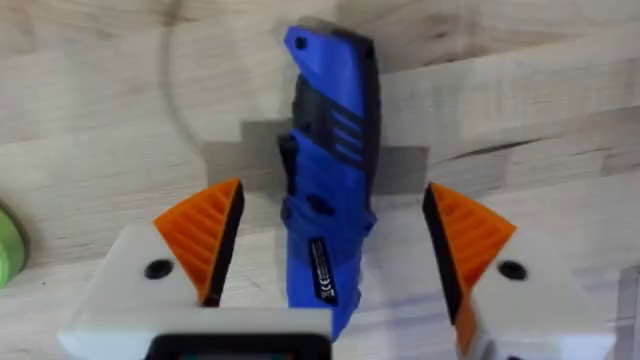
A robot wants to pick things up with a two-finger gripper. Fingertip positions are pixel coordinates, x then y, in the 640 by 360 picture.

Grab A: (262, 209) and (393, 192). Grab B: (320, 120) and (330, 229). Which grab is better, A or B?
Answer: A

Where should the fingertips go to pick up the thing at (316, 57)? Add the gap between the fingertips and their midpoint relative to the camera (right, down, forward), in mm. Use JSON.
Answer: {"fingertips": [[265, 181], [386, 179]], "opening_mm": 73, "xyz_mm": [1, 4, 221]}

